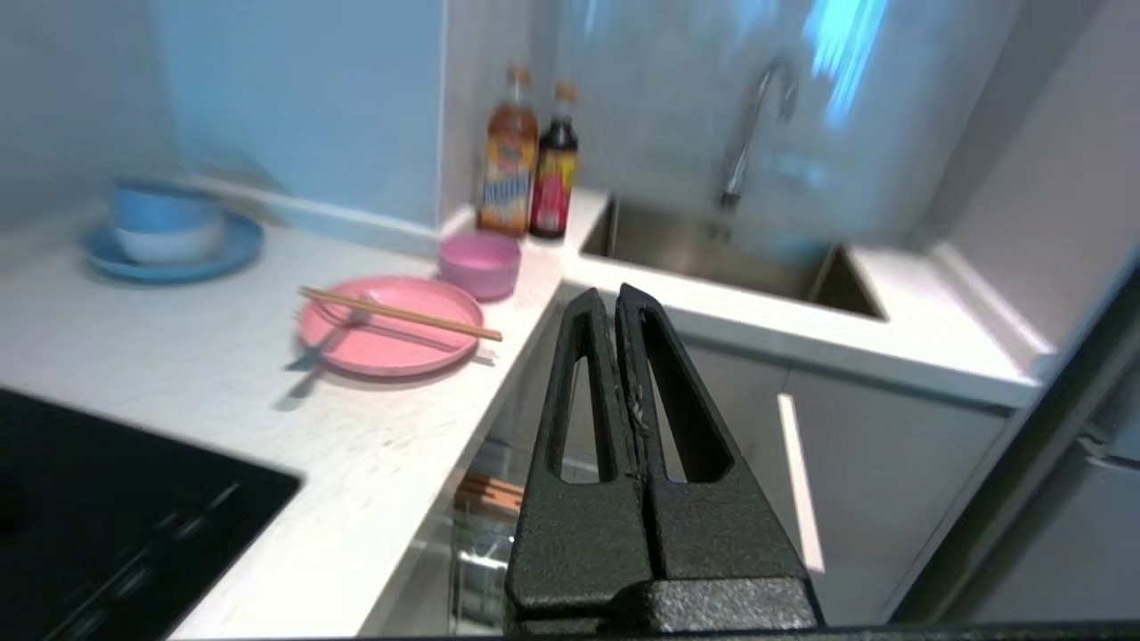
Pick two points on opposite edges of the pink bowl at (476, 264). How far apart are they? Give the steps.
Actual size ≈ 10.3 cm
Opposite edges: (439, 258), (518, 272)
Size in pixels = √((518 − 439)² + (272 − 258)²) = 80 px
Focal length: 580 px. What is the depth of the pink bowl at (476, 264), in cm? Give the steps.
Distance from the camera = focal length × actual size ÷ size in pixels = 580 × 10.3 ÷ 80 = 74.7 cm
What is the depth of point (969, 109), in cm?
114.0
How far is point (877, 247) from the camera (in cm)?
119.6
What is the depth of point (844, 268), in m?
1.165
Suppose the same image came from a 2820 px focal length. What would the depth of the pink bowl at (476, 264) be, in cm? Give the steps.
Distance from the camera = focal length × actual size ÷ size in pixels = 2820 × 10.3 ÷ 80 = 363.1 cm
